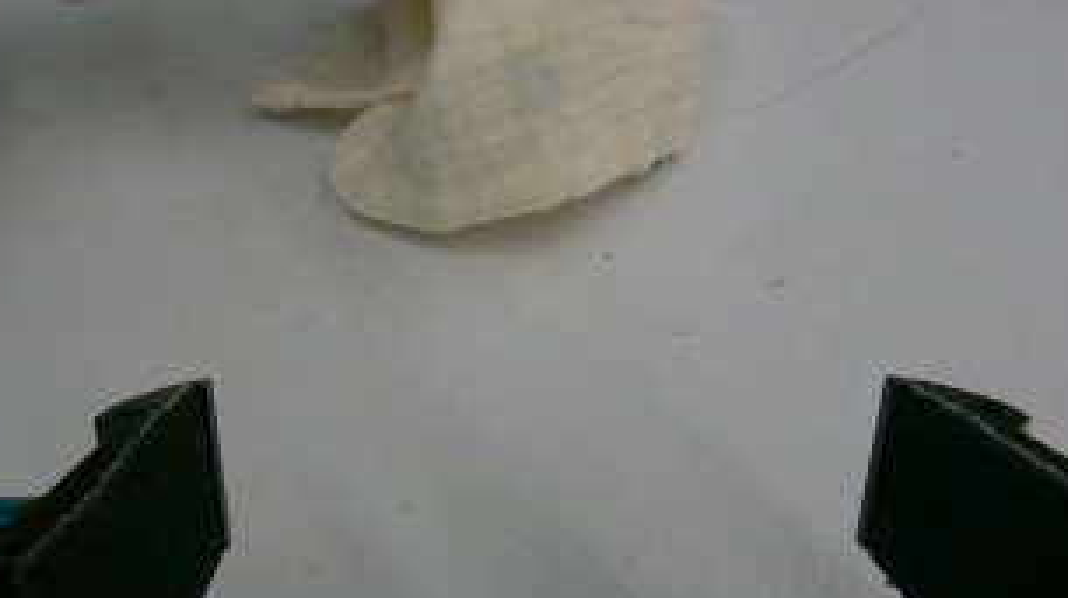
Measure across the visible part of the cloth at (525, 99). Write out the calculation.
Physical size ≈ 14.3 cm
Endpoints: (257, 99), (695, 99)
Size in the image = 695 - 257 = 438 px
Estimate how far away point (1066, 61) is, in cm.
26.0
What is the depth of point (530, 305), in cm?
19.2
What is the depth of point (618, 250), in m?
0.205
